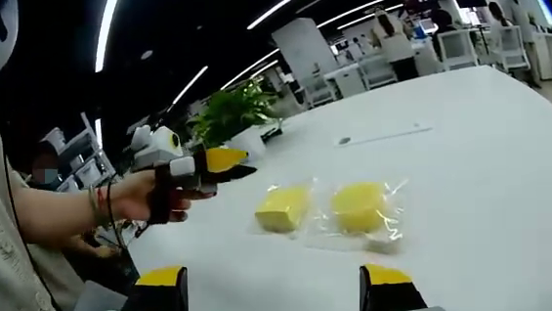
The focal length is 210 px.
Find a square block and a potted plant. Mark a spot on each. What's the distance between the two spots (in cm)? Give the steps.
Square block: at (283, 208), depth ≈ 35.2 cm
Potted plant: at (237, 115), depth ≈ 78.3 cm
Gap in the image plane ≈ 33.9 cm
Depth gap = 78.3 - 35.2 = 43.1 cm
Distance = sqrt(gap in the image plane^2 + depth gap^2) = sqrt(33.9^2 + 43.1^2) = 54.8 cm
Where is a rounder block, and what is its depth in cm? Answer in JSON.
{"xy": [358, 206], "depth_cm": 26.3}
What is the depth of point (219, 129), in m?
0.807
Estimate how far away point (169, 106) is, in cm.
516.4
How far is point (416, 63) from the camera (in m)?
1.911
